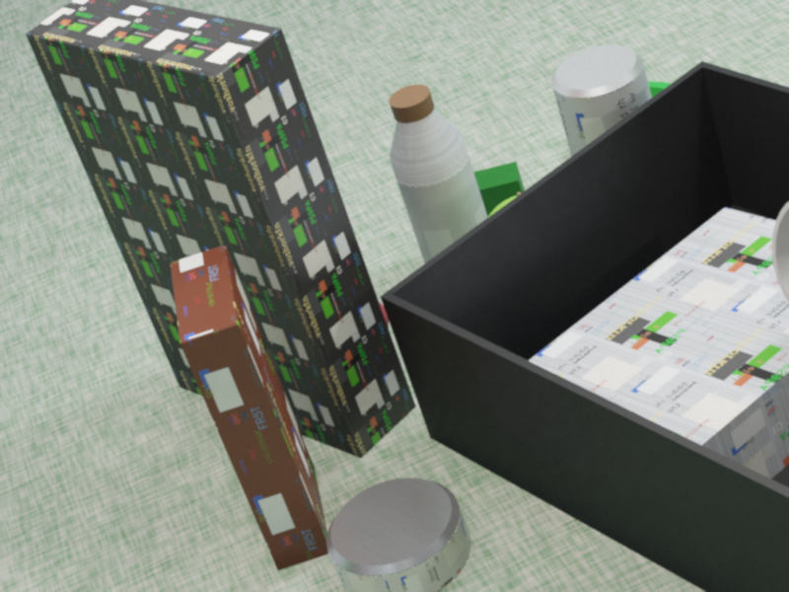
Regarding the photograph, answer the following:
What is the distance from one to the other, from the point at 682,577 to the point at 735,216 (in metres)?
0.284

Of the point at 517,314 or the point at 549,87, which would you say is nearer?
the point at 517,314

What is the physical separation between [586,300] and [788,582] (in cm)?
35.5

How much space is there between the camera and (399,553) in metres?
1.228

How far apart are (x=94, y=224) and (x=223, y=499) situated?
420mm

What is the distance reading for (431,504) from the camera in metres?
1.255

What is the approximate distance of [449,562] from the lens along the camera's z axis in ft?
4.053

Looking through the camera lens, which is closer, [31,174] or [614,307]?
[614,307]

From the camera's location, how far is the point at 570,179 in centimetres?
136.5

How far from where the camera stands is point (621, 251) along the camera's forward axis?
1.418 m

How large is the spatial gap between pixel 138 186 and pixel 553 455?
332 mm

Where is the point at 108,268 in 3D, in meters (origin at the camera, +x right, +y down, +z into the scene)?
(-0.230, -0.022, 1.655)

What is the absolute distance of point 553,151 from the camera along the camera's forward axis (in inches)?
63.31

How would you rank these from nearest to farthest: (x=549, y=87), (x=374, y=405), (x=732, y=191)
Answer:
(x=374, y=405) < (x=732, y=191) < (x=549, y=87)

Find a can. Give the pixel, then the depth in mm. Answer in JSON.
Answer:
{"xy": [399, 538], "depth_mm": 1238}

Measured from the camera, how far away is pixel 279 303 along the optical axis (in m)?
1.313

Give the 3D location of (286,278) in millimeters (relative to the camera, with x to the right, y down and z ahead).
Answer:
(-68, -11, 1287)

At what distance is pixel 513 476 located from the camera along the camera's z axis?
4.252 ft
